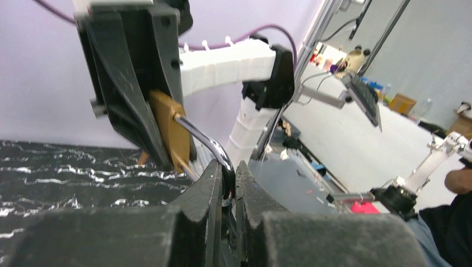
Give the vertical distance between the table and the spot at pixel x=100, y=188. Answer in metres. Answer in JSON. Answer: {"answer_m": 0.000}
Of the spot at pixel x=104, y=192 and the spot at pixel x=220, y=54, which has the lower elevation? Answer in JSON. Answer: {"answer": "spot at pixel x=104, y=192"}
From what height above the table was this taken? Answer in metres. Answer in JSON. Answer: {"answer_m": 0.494}
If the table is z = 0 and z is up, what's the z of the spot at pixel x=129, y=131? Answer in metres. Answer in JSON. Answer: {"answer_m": 0.367}
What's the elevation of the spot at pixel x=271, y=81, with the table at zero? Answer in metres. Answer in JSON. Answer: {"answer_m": 0.395}
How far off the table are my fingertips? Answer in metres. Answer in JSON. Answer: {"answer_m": 0.409}
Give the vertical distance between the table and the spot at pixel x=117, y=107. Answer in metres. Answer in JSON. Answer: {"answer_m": 0.385}
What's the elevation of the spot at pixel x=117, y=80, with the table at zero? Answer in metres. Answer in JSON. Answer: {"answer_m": 0.417}
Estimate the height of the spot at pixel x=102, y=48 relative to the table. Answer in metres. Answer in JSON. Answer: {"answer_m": 0.434}
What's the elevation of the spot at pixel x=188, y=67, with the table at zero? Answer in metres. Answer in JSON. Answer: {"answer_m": 0.397}
